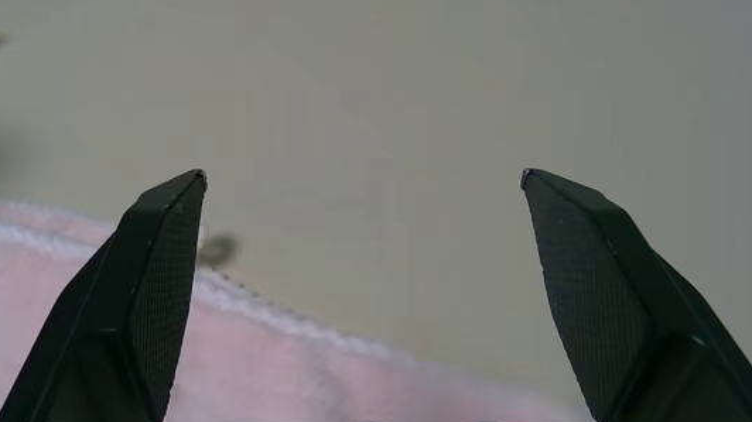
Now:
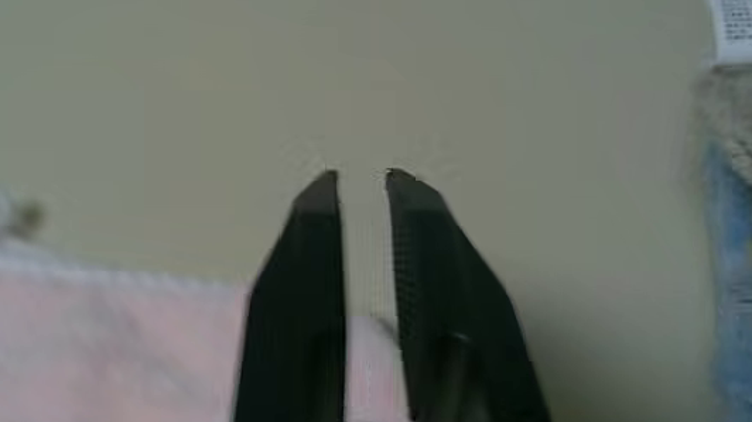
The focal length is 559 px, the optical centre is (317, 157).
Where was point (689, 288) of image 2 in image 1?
out of view
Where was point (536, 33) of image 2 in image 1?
[748, 152]
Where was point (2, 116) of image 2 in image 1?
[205, 162]
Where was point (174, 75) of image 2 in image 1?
[370, 146]
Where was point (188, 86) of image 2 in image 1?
[385, 159]
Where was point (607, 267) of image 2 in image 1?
out of view
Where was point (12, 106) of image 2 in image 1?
[214, 154]
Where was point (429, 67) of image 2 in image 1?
[631, 173]
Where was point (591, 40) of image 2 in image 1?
out of view
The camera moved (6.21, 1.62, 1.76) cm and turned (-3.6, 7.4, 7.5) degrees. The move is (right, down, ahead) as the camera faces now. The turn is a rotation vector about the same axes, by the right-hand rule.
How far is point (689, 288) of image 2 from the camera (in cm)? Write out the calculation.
In image 1: out of view, so can't triangulate
Estimated depth ≈ 19.4 cm
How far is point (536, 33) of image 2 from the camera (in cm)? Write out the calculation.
In image 1: (748, 152)
Lens distortion: small
With the camera's turn undone = (748, 152) rotated by (3.6, -7.4, -7.5) degrees = (639, 71)
Parallax in x = 639 − 536 = 103 px
Pixels from centre = 639 − 317 = 322 px
Depth = (focal length × move right − pixels from centre × move ahead) / parallax = (559 × 6.21 − 322 × 1.76) / 103 = (3471.39 − 566.72) / 103 = 2904.67 / 103 = 28.2 cm
